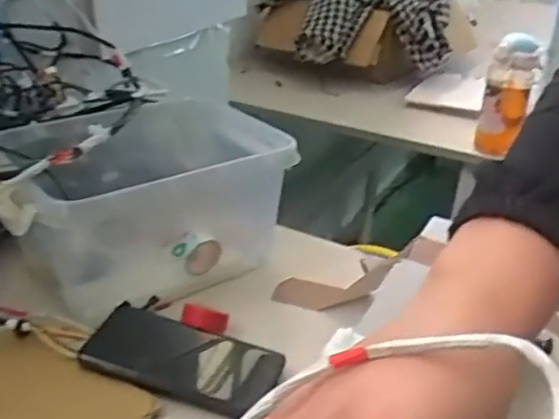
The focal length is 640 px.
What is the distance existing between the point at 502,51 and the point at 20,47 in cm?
76.2

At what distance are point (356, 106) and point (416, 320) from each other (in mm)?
1108

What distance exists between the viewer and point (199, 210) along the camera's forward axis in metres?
0.67

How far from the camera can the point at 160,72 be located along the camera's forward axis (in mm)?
1186

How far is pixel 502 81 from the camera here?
3.611 ft

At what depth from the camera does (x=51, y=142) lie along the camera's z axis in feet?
2.24

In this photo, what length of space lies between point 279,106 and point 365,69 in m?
0.28

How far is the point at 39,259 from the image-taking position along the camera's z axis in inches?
27.86

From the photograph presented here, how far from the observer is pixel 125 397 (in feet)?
1.73

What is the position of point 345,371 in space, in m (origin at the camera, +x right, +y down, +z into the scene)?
(0.028, 0.069, 0.270)

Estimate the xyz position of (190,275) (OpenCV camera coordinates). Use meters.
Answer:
(-0.094, 0.069, 0.670)

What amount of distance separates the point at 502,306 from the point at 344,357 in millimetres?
73

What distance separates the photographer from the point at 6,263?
69.6 centimetres

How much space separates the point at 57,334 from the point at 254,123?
0.32 m

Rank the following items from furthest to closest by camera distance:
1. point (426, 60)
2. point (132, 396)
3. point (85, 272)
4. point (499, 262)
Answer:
point (426, 60) > point (85, 272) > point (132, 396) > point (499, 262)

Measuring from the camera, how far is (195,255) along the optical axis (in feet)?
2.12

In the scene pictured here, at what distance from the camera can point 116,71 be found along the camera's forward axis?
0.90 meters

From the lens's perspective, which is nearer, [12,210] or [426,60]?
[12,210]

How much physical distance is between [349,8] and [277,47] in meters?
0.20

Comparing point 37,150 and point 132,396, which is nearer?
point 132,396

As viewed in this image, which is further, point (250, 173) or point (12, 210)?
point (250, 173)

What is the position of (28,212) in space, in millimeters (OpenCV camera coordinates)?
(-210, 2, 537)

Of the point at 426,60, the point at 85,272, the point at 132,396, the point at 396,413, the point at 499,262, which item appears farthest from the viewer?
the point at 426,60
